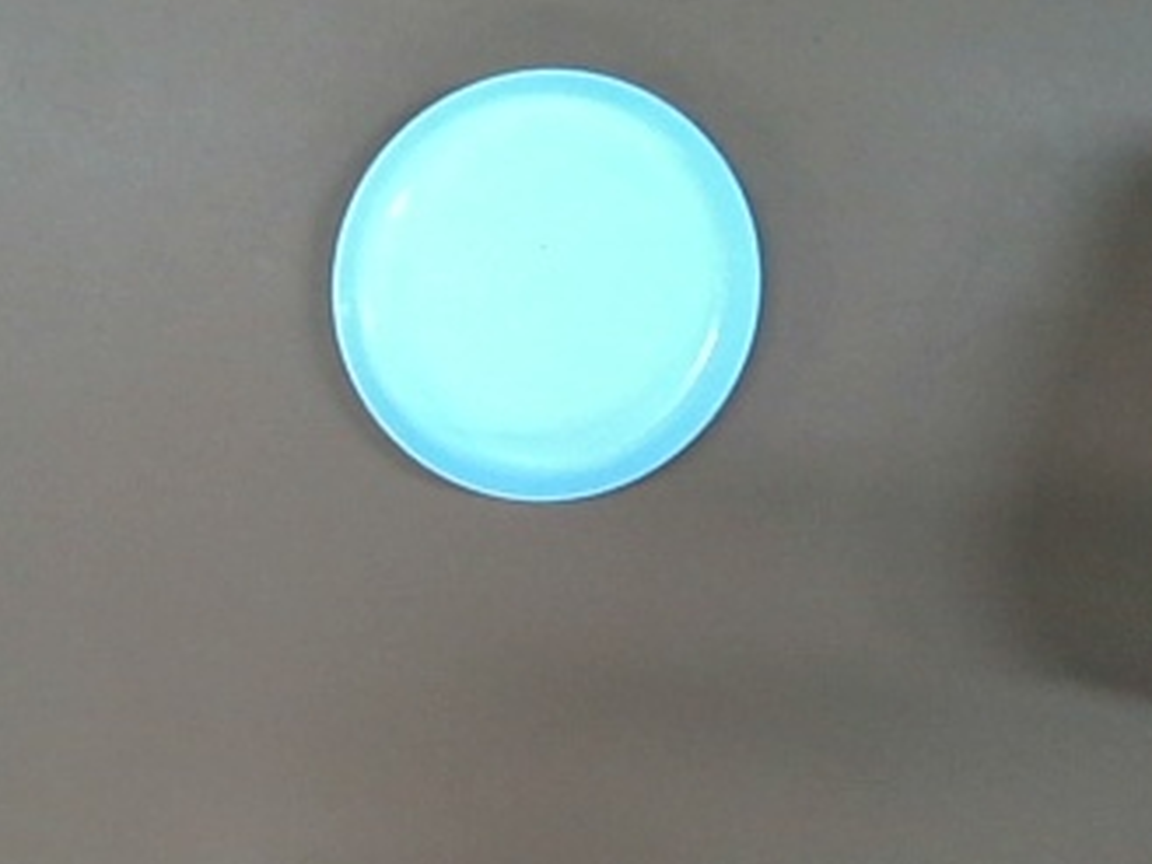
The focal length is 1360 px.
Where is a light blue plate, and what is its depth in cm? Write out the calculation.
Position in the image: (547, 257)
Opposite edges: (546, 71), (546, 498)
Apparent span = 498 - 71 = 427 px
True span ≈ 18.5 cm
Distance = focal length × true span / apparent span = 1360 × 18.5 / 427 = 58.9 cm
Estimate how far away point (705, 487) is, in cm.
62.8
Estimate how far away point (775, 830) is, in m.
0.662
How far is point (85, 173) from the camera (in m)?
0.609
